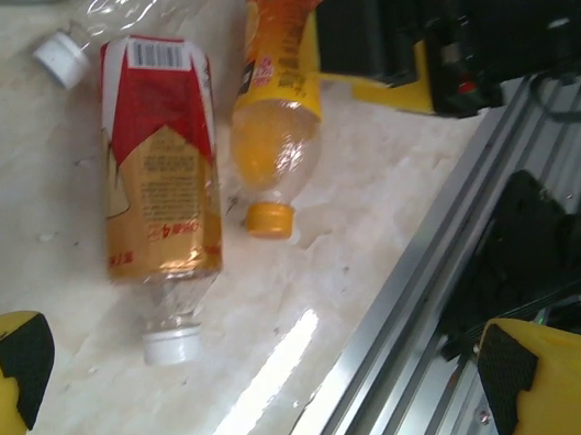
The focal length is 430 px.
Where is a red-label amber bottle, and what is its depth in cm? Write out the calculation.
Pixel: (159, 176)
Opposite edges: (155, 37), (169, 361)
Apparent size = √((169 − 155)² + (361 − 37)²) = 324 px
True size ≈ 17.7 cm
Distance from the camera = focal length × true size / apparent size = 430 × 17.7 / 324 = 23.5 cm
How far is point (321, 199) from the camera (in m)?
0.34
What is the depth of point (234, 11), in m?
0.36
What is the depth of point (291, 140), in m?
0.28
